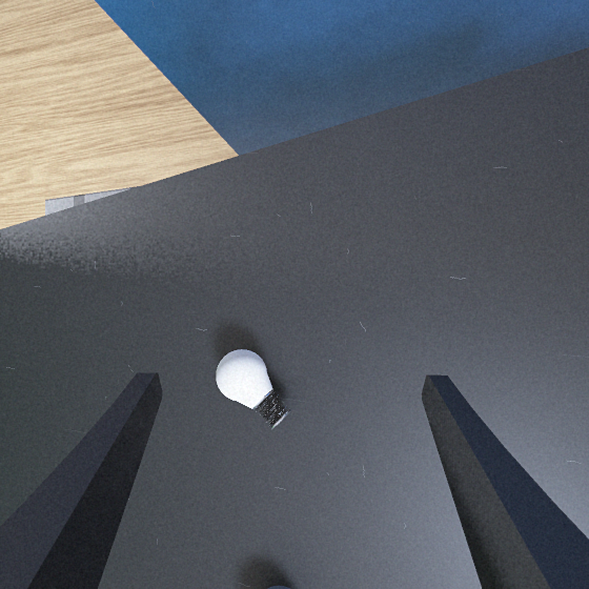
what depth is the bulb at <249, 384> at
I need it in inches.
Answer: 8.4
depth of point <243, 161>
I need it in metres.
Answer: 0.250
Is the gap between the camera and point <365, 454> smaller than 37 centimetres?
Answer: yes
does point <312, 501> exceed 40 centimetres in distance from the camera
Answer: no
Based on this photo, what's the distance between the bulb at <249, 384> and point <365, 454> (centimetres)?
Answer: 8.3
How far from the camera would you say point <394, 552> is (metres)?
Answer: 0.217
